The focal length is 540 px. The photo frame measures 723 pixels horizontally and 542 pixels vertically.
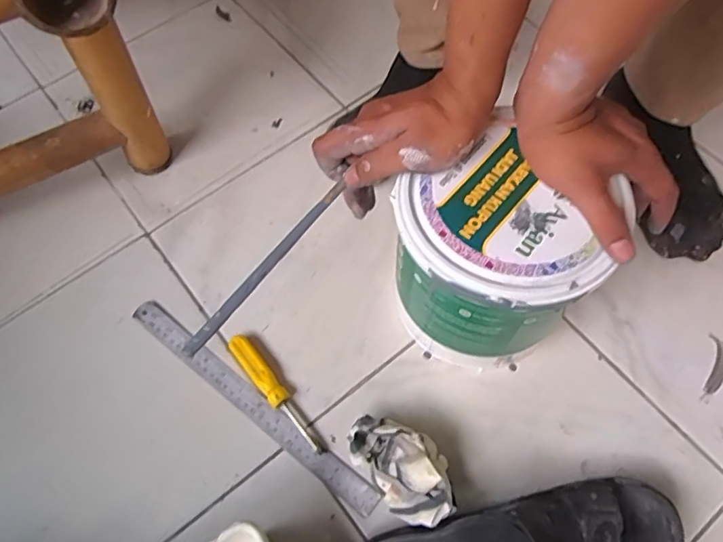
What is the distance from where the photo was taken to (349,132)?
1.394 ft

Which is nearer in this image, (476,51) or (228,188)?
(476,51)

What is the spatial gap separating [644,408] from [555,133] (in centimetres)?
31.2

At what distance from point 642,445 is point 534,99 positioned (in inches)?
13.96

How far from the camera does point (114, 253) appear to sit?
63.5 cm

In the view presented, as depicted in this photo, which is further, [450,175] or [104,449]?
[104,449]

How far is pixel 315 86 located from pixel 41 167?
1.142ft

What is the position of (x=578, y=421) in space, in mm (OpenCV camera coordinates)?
(216, 150, 534)

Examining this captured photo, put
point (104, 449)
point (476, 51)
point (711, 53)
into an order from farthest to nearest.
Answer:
point (104, 449), point (711, 53), point (476, 51)

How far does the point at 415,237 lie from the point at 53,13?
1.063ft

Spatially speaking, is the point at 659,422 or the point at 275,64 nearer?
the point at 659,422

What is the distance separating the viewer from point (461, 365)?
56.4cm

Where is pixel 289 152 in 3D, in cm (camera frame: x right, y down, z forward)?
(-9.2, -15.0, 68.0)

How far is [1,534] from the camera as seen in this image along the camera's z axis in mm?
496

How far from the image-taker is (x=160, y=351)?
0.603 metres

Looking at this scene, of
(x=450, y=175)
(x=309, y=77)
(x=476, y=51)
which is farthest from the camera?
(x=309, y=77)

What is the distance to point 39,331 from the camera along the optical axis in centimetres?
59.2

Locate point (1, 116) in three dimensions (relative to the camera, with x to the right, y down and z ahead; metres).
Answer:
(-0.494, -0.212, 0.735)

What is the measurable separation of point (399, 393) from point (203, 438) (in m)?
0.207

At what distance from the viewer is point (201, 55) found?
0.763 metres

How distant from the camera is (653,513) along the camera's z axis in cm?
46.8

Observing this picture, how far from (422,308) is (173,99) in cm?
47.1

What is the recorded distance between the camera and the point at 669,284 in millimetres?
609
